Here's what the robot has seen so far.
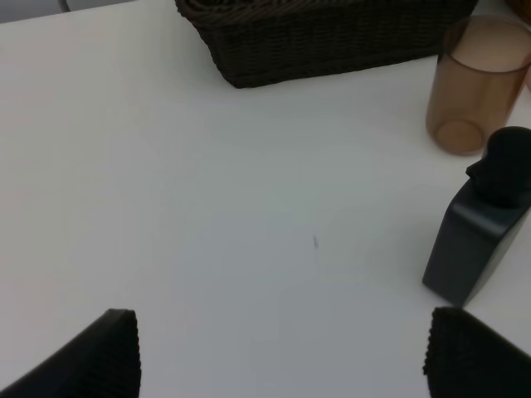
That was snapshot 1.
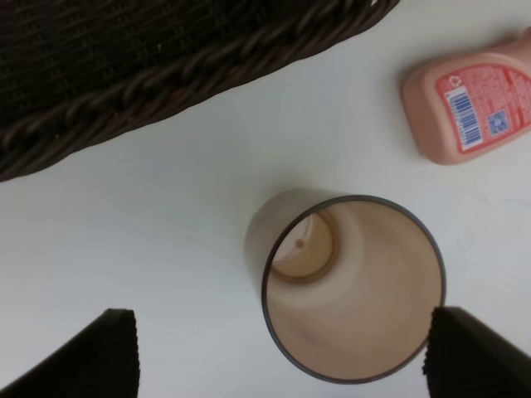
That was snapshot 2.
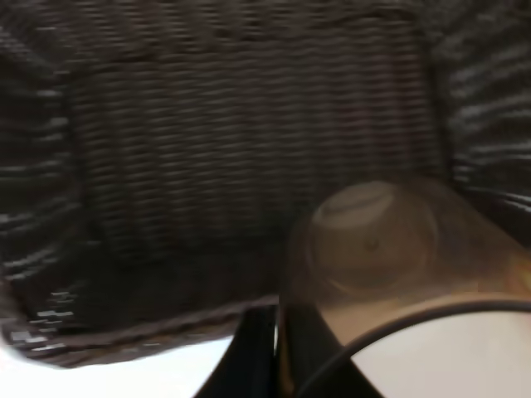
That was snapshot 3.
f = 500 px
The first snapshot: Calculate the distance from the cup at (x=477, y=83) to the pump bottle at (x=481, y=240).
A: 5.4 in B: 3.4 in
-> A
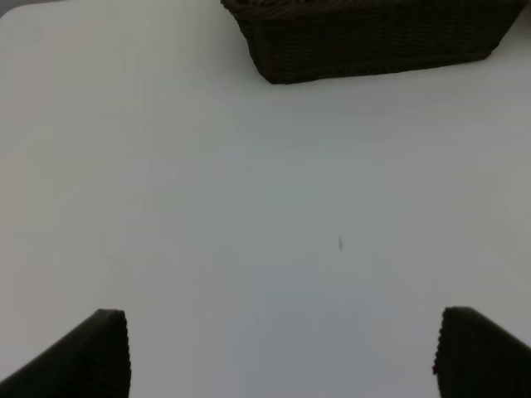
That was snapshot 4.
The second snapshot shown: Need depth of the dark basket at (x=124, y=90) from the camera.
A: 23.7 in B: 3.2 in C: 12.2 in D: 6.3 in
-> D
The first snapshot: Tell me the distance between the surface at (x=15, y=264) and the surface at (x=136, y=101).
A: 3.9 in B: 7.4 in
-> B
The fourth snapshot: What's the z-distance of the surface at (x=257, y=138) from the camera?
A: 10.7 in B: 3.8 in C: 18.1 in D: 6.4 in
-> C
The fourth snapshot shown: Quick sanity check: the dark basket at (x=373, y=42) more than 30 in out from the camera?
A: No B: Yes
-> A
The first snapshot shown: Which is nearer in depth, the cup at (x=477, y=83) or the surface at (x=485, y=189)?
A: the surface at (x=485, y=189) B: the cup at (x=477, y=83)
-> A
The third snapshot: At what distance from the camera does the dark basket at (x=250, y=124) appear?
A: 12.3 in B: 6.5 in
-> A
